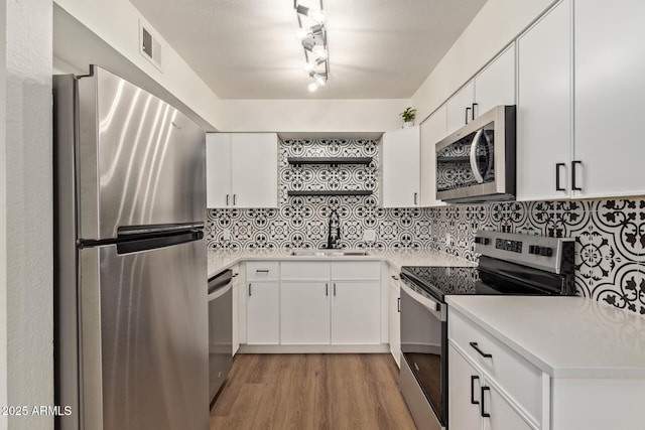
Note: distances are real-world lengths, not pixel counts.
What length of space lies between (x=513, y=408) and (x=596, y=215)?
3.00ft

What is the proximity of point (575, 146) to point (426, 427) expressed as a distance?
4.98 feet

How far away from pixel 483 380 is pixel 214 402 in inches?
70.6

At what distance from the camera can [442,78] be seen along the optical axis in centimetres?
254

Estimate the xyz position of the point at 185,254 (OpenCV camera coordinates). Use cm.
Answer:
(-56, 16, 141)

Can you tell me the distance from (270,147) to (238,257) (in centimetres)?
111

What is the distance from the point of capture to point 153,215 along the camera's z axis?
3.87ft

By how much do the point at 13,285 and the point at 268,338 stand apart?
2436 millimetres

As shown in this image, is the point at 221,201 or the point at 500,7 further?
the point at 221,201

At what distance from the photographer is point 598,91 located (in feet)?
3.52

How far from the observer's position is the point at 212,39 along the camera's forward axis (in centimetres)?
228

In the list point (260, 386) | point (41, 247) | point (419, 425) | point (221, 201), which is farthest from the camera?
point (221, 201)

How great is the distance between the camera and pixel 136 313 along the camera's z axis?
1088mm

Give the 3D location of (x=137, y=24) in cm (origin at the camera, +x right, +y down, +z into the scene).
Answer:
(-104, -107, 192)

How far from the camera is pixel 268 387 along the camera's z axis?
2.50 meters

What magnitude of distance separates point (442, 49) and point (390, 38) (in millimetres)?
428

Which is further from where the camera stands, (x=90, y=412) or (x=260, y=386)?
(x=260, y=386)

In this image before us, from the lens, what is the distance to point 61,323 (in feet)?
3.08

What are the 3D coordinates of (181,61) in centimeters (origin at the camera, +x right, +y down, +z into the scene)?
(-104, -113, 254)

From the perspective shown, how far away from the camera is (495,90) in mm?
1695

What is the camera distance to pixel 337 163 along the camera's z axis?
3.63 metres

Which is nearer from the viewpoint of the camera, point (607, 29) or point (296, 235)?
point (607, 29)

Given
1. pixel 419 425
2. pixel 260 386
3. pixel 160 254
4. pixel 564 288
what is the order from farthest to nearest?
pixel 260 386 → pixel 419 425 → pixel 564 288 → pixel 160 254
